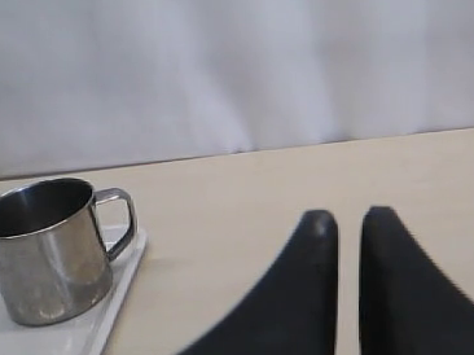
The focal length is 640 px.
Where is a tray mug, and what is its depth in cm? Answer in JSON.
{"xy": [44, 259], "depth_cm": 44.6}
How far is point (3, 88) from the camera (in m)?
0.675
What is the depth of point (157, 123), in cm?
70.0
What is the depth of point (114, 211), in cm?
61.3
